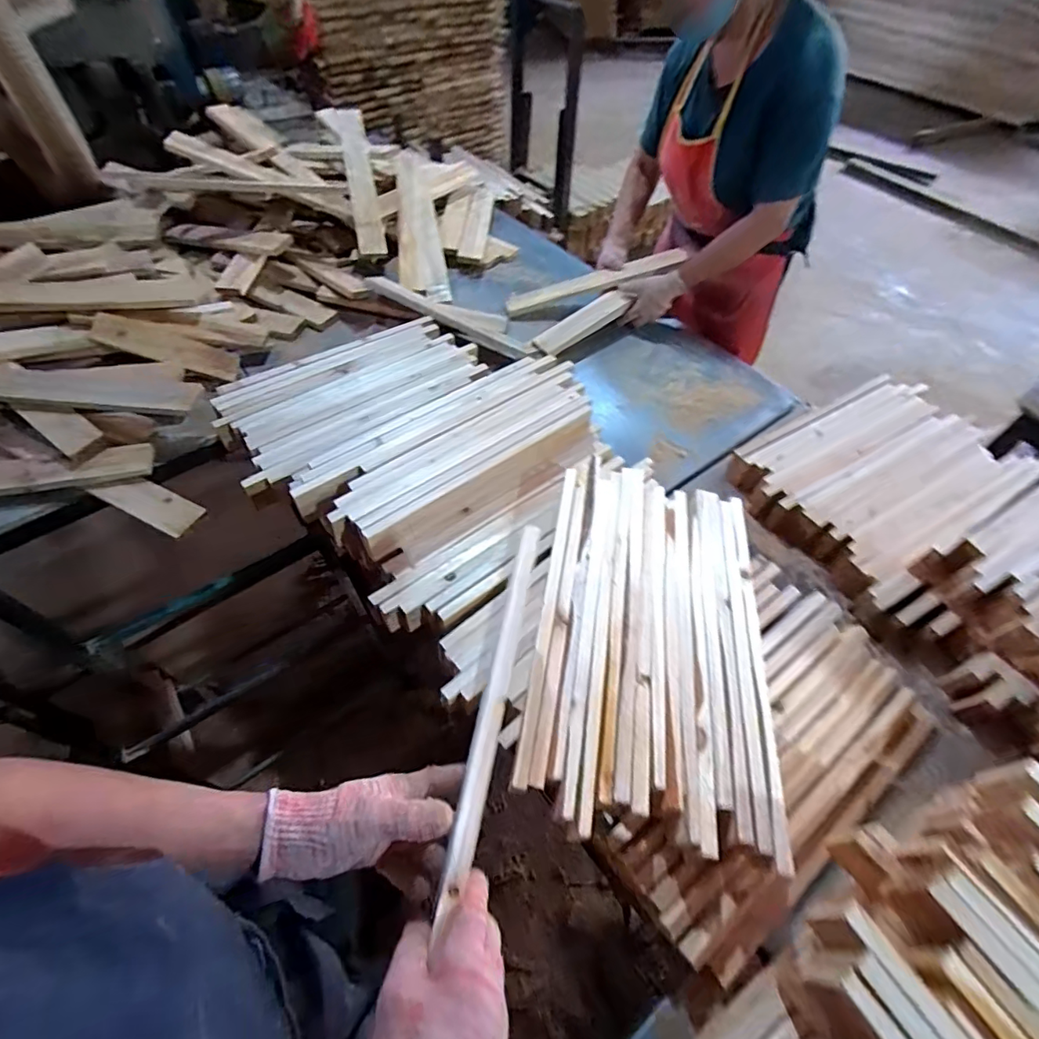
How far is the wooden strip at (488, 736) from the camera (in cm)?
49.8
